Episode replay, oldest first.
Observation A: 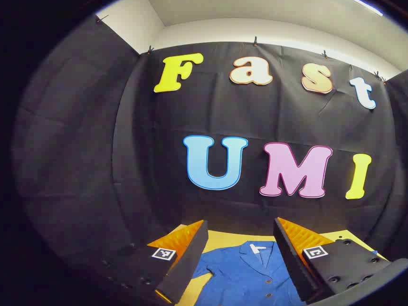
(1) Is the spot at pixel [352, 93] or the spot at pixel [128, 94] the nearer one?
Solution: Measured from the camera, the closer of the spot at pixel [352, 93] and the spot at pixel [128, 94] is the spot at pixel [352, 93].
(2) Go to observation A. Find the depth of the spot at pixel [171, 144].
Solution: The estimated depth of the spot at pixel [171, 144] from the camera is 0.831 meters.
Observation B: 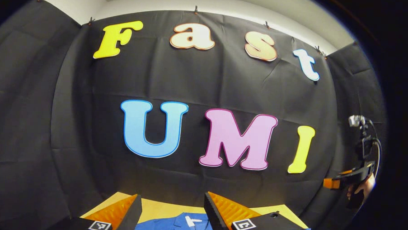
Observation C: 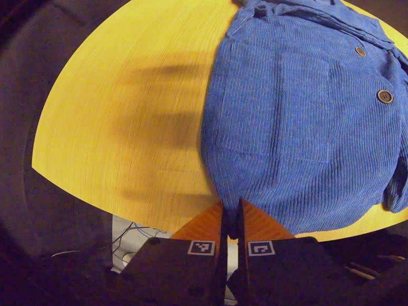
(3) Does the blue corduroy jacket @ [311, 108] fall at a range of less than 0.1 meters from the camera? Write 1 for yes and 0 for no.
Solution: 0
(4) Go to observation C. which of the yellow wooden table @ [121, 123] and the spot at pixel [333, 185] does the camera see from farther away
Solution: Between the yellow wooden table @ [121, 123] and the spot at pixel [333, 185], the object deeper in the scene is the yellow wooden table @ [121, 123].
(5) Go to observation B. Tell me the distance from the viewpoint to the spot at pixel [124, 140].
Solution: The camera is separated from the spot at pixel [124, 140] by 0.625 meters.
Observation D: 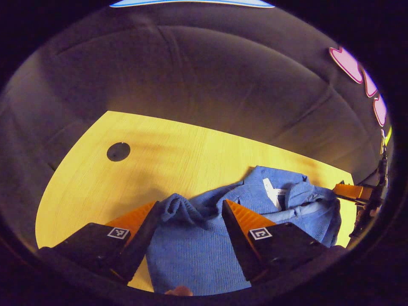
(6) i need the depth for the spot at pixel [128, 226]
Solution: Seen from the camera, the spot at pixel [128, 226] lies at a depth of 0.081 meters.
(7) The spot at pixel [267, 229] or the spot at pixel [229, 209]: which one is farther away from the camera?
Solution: Of the spot at pixel [267, 229] and the spot at pixel [229, 209], the camera is farther from the spot at pixel [229, 209].
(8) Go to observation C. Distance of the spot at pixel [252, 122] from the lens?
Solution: The camera sees the spot at pixel [252, 122] at a depth of 0.152 meters.
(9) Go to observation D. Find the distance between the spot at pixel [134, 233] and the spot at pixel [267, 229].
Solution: In the real scene, the spot at pixel [134, 233] and the spot at pixel [267, 229] are separated by 0.097 meters, point to point.
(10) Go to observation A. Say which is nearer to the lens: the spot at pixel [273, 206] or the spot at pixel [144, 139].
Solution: In the comparison between the spot at pixel [273, 206] and the spot at pixel [144, 139], the closer to the camera is the spot at pixel [273, 206].
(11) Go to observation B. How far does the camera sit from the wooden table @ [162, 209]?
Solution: As far as I can tell, the wooden table @ [162, 209] is 0.574 meters from the camera.
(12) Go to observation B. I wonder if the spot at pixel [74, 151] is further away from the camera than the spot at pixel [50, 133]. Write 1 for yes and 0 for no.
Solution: 1
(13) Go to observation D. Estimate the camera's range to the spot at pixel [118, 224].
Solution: In camera coordinates, the spot at pixel [118, 224] has a depth of 0.081 meters.
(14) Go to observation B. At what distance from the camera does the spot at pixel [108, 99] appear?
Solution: As far as I can tell, the spot at pixel [108, 99] is 0.617 meters from the camera.
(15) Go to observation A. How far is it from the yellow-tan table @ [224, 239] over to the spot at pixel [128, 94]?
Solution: The Euclidean distance from the yellow-tan table @ [224, 239] to the spot at pixel [128, 94] measures 1.148 meters.
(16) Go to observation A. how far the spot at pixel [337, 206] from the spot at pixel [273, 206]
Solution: distance from the spot at pixel [337, 206] to the spot at pixel [273, 206] is roughly 0.373 meters
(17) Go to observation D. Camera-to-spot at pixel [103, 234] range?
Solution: The z-distance from the camera to the spot at pixel [103, 234] is 0.057 meters.
